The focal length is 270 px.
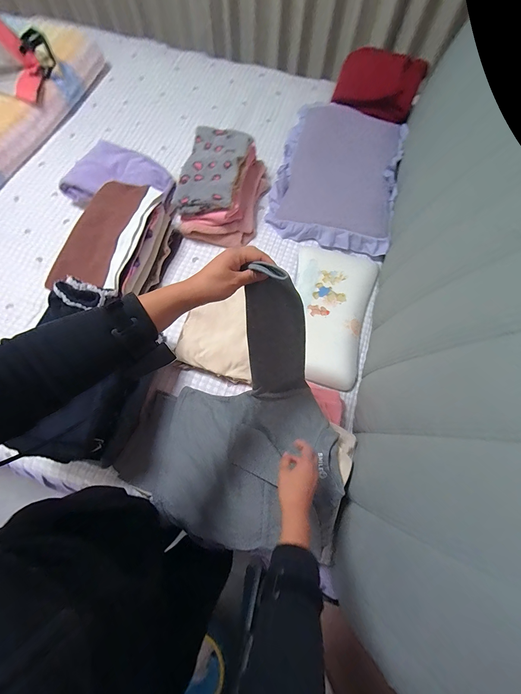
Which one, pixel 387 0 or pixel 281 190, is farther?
pixel 387 0

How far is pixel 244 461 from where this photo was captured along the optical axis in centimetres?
64.7

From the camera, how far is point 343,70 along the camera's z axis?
129.0cm

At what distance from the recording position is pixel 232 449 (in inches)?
26.64

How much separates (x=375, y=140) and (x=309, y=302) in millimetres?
841

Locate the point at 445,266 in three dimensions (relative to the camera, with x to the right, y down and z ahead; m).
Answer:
(0.422, -0.184, 0.622)

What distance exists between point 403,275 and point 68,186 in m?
1.22

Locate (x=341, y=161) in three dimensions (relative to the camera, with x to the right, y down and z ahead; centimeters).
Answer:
(33.8, -77.1, 113.7)

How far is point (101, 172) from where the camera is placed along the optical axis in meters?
1.02

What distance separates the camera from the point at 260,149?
118.7cm

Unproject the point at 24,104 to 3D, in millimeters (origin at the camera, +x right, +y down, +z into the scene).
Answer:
(-923, -950, 1070)

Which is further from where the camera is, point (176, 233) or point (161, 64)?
point (161, 64)

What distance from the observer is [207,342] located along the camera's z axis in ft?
2.73

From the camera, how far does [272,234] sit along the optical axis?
104.2cm

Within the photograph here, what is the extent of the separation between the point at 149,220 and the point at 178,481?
77.2 centimetres

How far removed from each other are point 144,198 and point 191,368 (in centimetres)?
57.0

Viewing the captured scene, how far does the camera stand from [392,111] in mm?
1179

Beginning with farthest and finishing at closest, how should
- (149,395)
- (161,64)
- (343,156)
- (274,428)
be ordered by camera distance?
(161,64) → (343,156) → (149,395) → (274,428)

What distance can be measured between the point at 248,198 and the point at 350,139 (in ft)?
1.76

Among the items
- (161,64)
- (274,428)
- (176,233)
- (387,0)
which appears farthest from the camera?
(387,0)

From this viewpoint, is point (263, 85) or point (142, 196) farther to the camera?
point (263, 85)

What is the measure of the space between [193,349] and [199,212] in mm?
485

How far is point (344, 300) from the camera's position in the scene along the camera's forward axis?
0.89 meters
